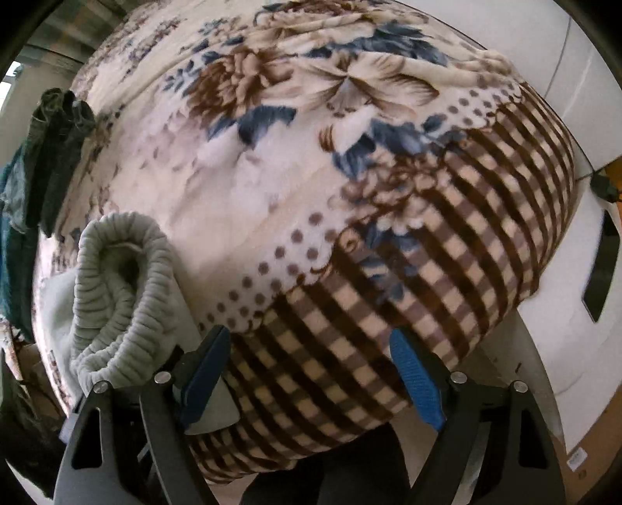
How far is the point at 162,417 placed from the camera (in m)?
0.048

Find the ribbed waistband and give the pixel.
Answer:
[116,295]

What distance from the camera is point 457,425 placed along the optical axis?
4.3cm

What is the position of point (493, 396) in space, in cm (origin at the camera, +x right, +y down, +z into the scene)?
(6.0, 4.3, 5.1)

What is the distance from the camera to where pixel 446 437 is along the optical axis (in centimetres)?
4.1

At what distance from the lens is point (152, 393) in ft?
0.187

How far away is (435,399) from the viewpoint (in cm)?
5.9

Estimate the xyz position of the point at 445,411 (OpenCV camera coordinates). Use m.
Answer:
(0.041, 0.044, 0.053)

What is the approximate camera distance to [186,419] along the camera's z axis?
5.7 centimetres

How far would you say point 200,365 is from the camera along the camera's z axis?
0.252 ft

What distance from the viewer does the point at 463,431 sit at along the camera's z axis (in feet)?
0.133
